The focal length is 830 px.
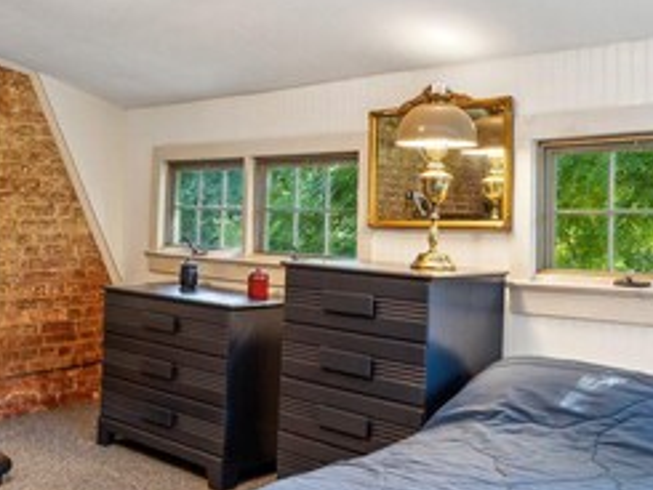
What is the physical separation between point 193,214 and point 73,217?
76 centimetres

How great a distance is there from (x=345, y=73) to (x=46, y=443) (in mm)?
2440

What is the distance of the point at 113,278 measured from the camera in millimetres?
5364

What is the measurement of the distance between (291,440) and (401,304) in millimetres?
820

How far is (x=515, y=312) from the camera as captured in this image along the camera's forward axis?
324 centimetres

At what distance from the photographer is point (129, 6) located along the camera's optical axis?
142 inches

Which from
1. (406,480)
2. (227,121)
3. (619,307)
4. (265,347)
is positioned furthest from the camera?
(227,121)

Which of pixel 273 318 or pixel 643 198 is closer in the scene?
pixel 643 198

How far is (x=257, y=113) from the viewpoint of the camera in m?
4.41

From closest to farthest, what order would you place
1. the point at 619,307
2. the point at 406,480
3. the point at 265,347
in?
the point at 406,480, the point at 619,307, the point at 265,347

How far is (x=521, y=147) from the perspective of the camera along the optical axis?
10.6 ft

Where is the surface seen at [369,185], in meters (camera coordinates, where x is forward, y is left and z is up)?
(3.77, -0.20, 0.28)

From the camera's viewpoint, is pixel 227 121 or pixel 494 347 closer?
pixel 494 347

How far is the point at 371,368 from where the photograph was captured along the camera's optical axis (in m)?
3.10

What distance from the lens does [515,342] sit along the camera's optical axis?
3244 millimetres

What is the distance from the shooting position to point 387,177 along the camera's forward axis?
3.72 m

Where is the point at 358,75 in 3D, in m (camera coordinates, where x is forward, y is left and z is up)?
(3.80, -0.15, 0.79)

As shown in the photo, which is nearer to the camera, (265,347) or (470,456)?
(470,456)

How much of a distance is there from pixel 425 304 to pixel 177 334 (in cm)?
149

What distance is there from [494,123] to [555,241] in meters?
0.53

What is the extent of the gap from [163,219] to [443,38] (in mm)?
2460

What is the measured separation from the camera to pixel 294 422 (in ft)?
11.2

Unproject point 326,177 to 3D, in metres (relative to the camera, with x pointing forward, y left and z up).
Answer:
(4.20, -0.01, 0.35)
